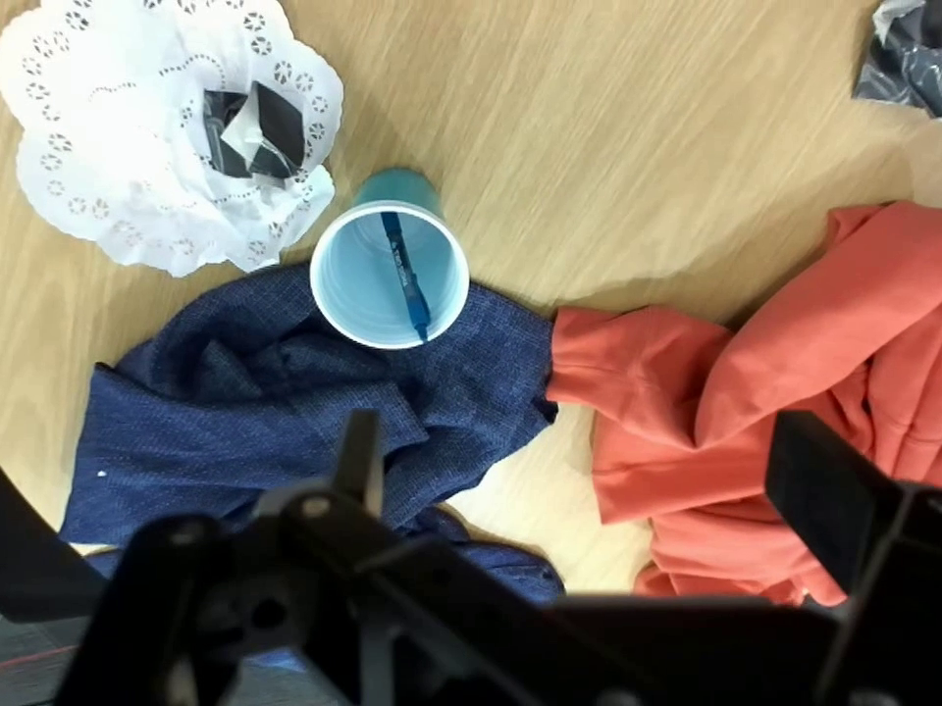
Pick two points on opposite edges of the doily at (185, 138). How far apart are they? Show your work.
Real size ≈ 21.6 cm
Edges: (20, 138), (335, 138)
Apparent size = 335 - 20 = 315 px
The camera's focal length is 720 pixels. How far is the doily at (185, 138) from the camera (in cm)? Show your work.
Distance from the camera = focal length · real size / apparent size = 720 · 21.6 / 315 = 49.4 cm
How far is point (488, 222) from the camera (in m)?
0.56
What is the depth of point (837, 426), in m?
0.60
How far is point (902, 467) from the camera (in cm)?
58.1
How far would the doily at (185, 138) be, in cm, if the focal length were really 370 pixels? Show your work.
Distance from the camera = focal length · real size / apparent size = 370 · 21.6 / 315 = 25.4 cm
